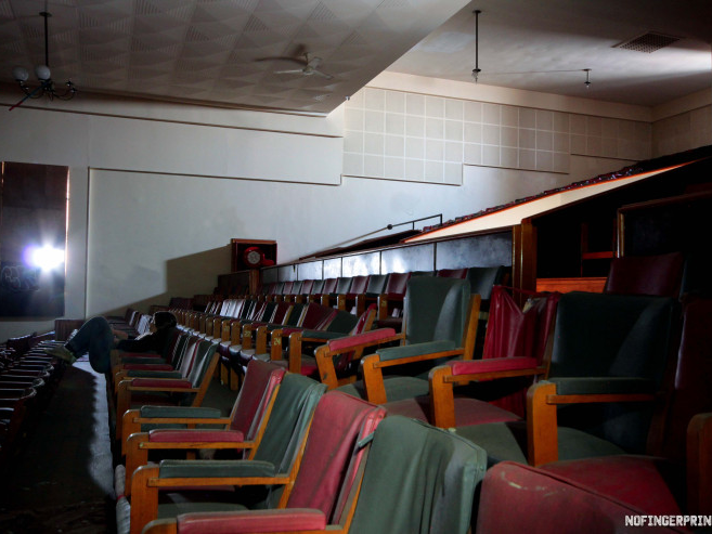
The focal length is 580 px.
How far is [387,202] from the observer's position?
7976 mm

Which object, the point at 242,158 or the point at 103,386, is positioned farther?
the point at 242,158

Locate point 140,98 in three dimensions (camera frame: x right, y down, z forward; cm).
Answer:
(-258, -203, 698)

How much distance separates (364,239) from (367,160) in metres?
1.07

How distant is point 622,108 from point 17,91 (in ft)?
27.5

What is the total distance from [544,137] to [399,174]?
7.89ft

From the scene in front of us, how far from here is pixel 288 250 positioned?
7.71 metres

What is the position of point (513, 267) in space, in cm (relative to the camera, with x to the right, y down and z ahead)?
(56, 0, 208)

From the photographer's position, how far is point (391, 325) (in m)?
2.21

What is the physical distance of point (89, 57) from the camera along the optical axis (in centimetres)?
576

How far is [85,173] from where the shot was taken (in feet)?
22.8

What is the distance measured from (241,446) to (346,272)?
3.07 meters

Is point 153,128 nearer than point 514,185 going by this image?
Yes

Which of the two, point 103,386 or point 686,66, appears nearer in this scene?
point 103,386

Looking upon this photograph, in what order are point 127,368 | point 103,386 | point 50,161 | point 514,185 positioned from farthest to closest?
point 514,185 > point 50,161 > point 103,386 > point 127,368

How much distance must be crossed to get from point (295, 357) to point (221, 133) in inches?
225

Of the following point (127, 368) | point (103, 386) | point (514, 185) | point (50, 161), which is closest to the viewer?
point (127, 368)

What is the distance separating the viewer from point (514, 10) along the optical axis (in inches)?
240

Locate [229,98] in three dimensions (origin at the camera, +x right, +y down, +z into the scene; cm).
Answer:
(-152, -203, 698)

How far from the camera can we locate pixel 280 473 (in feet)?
3.59

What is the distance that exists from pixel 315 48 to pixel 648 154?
6146mm

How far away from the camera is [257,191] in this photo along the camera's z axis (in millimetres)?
7593

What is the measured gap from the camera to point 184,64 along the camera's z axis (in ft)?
19.5
